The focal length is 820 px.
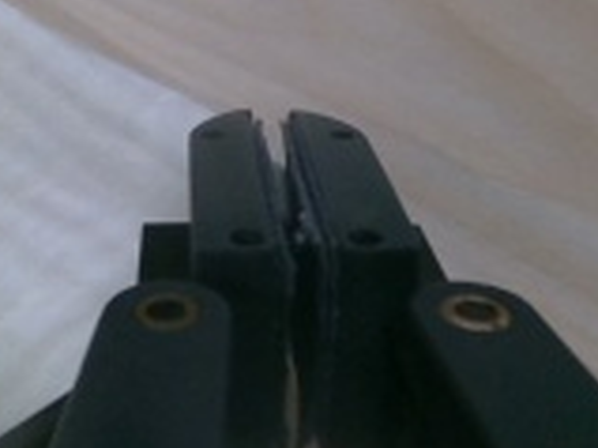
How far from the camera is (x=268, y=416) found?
81 mm

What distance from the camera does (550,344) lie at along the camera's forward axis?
0.231ft

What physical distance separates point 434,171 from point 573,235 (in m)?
0.021

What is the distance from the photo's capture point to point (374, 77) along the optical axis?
131 millimetres

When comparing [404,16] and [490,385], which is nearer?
[490,385]

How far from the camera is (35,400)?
4.34 inches

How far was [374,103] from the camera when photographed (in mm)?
129

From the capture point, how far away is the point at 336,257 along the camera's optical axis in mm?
78

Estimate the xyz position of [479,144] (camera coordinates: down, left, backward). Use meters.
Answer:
(-0.012, -0.026, -0.126)

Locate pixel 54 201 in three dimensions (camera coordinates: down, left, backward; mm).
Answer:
(-3, 38, -124)

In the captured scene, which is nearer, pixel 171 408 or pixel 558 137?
pixel 171 408

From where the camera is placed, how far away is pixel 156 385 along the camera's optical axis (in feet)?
0.203

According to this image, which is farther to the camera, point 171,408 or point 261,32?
point 261,32

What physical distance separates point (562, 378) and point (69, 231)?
78 millimetres

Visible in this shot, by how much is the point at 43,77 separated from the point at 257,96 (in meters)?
0.037

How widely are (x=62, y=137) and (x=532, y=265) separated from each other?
73 millimetres

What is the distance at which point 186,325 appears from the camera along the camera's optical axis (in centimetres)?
6.9

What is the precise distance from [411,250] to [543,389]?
0.060 feet

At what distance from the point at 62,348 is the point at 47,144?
34 millimetres

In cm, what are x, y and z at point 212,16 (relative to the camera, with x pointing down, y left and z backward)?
(-3.5, 1.5, -13.7)

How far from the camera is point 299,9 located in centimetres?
13.7
